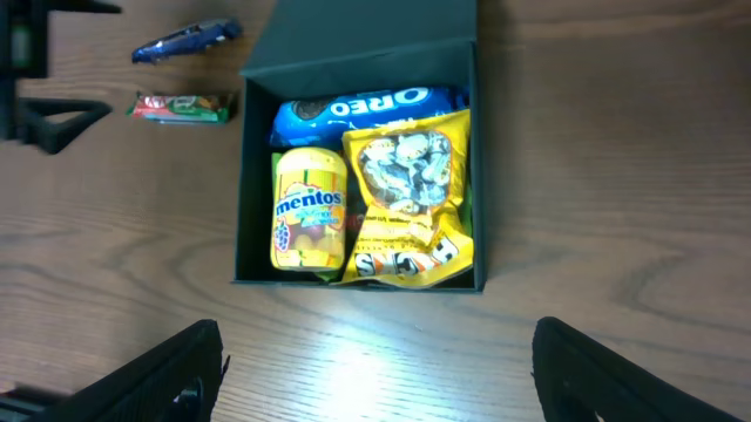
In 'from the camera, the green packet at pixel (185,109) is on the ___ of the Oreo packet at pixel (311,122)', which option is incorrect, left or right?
right
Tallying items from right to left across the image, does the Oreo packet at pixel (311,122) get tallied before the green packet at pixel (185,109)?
yes
